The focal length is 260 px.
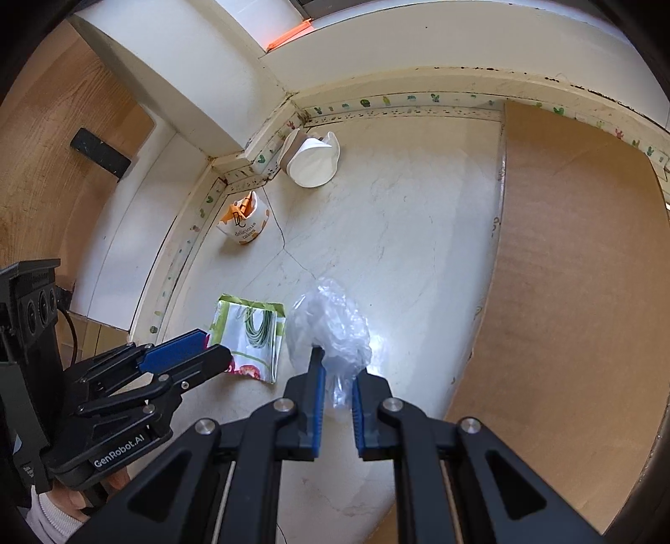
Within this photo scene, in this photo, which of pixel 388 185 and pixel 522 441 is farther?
pixel 388 185

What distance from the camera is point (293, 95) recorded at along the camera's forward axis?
9.97 inches

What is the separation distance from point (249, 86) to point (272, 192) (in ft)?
0.455

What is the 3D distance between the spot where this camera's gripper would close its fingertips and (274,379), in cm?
7.1

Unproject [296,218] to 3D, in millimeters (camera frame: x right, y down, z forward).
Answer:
(-35, -62, 221)

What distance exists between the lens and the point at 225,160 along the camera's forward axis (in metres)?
0.268

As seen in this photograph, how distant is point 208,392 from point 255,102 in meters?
0.316

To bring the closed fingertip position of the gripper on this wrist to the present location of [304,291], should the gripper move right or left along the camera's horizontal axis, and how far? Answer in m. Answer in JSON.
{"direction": "left", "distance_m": 0.025}

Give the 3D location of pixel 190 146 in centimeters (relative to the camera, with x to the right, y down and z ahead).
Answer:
(-19.4, -18.8, 26.2)

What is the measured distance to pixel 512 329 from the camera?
4.21 inches

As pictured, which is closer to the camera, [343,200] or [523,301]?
[523,301]

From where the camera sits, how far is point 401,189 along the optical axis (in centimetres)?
17.9

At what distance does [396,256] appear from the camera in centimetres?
16.3

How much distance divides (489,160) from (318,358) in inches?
7.17

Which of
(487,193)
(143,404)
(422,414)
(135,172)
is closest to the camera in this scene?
(422,414)

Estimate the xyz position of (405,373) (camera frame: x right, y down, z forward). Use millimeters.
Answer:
(40, 49, 136)

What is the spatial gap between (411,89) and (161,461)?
0.305 m

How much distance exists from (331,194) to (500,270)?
0.149m

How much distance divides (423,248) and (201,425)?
15.1cm

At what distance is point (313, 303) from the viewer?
0.106 metres

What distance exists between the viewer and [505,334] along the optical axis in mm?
108

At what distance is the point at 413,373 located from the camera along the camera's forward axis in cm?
13.4

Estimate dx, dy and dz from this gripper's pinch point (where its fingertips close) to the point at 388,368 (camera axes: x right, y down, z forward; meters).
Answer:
(0.029, 0.011, 0.012)

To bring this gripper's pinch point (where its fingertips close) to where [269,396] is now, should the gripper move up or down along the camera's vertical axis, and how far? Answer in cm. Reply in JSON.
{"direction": "down", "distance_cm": 4.4}

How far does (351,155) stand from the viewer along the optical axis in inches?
8.60

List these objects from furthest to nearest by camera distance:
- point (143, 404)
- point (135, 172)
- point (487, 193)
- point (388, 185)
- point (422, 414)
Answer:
1. point (135, 172)
2. point (388, 185)
3. point (487, 193)
4. point (143, 404)
5. point (422, 414)
